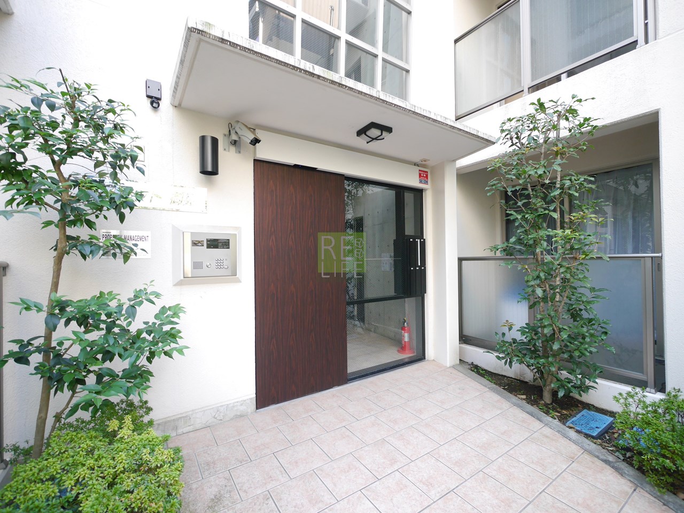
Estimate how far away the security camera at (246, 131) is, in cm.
259.4
